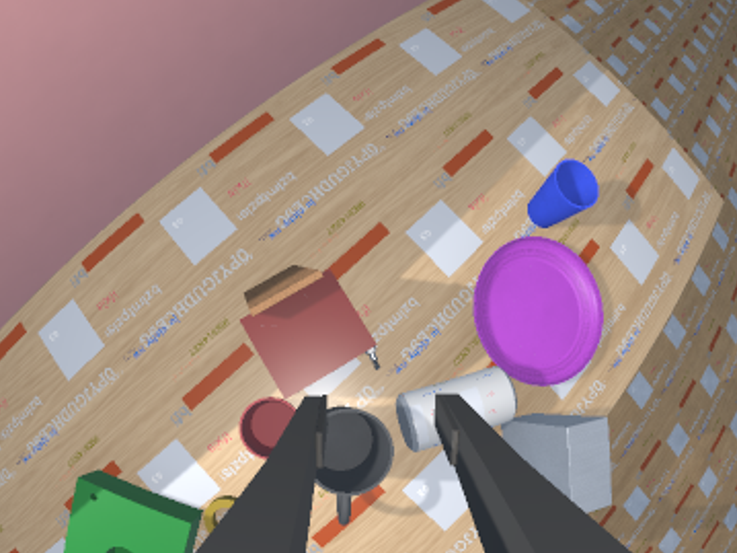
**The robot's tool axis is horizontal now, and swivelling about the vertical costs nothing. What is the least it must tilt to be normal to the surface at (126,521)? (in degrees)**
90°

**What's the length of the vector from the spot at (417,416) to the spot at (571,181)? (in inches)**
13.8 in

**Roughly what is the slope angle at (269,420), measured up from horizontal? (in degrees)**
0°

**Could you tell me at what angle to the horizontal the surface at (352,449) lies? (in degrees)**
0°

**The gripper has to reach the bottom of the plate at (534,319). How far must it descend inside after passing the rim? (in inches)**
0.8 in

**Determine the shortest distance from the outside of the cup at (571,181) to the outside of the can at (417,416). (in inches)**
7.9 in

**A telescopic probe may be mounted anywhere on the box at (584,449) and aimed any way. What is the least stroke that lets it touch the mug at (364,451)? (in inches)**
6.0 in

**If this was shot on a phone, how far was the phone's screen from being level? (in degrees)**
16°

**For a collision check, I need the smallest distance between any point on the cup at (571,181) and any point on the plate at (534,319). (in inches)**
0.8 in

